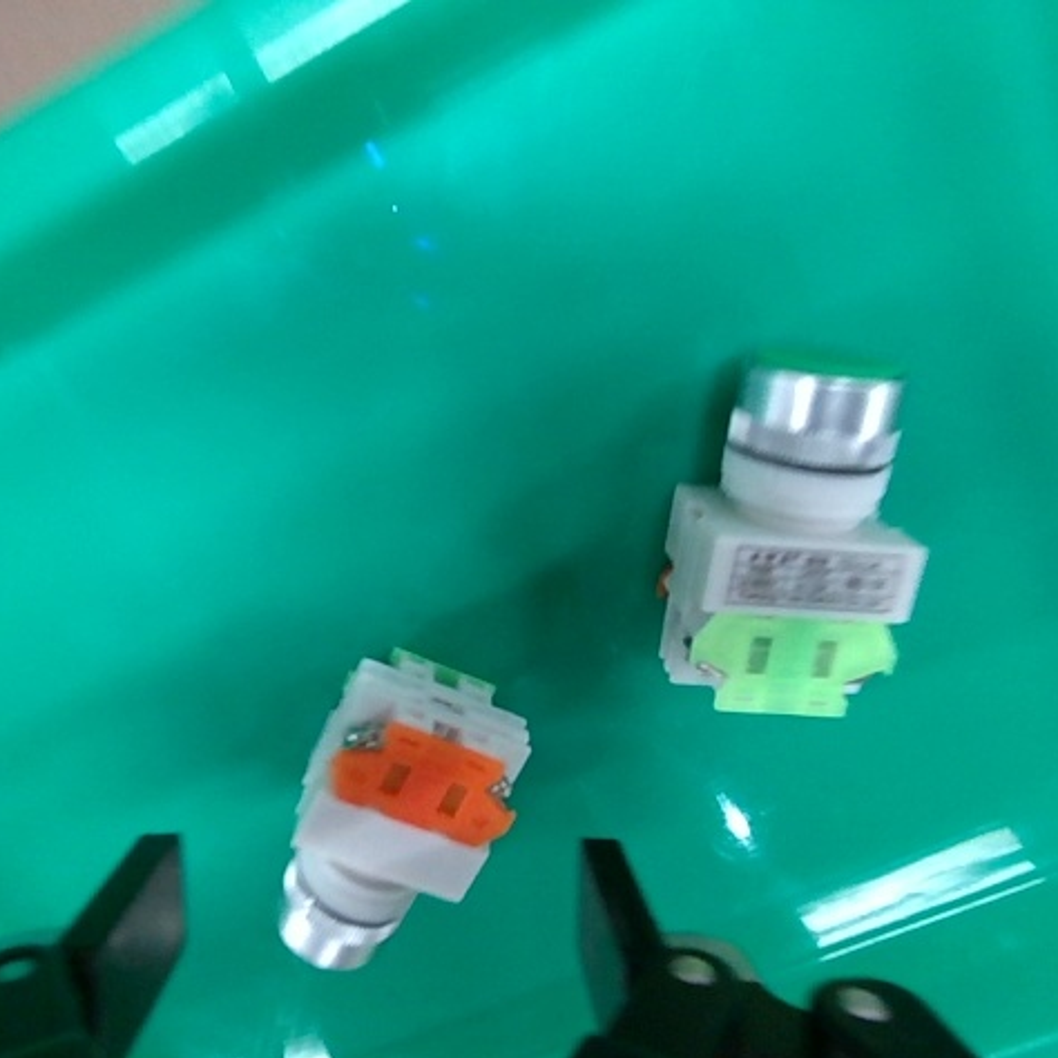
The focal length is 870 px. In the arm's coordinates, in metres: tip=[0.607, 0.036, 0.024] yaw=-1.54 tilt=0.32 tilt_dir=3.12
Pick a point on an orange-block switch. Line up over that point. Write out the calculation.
Orange-block switch: pixel (405, 793)
Going straight down, the gripper lands at: (381, 872)
Offset right in the picture ≈ 0.006 m
Offset up in the picture ≈ 0.018 m
Picture right, in the arm's axes = (cos(yaw), sin(yaw)) = (cos(-1.54), sin(-1.54)) = (0.031, -1.000)
Picture up, in the arm's axes = (-sin(yaw), cos(yaw)) = (1.000, 0.031)
Move = offset right × picture right + offset up × picture up = 0.006 × (0.031, -1.000) + 0.018 × (1.000, 0.031) = (0.018, -0.005) m
Target = tip + move = (0.607, 0.036) + (0.018, -0.005) = (0.625, 0.031) m
Length of the move = √(0.018² + (-0.005)²) = 0.019 m
Already lined up (within 0.02 m)? 0.019 < 0.02, so yes
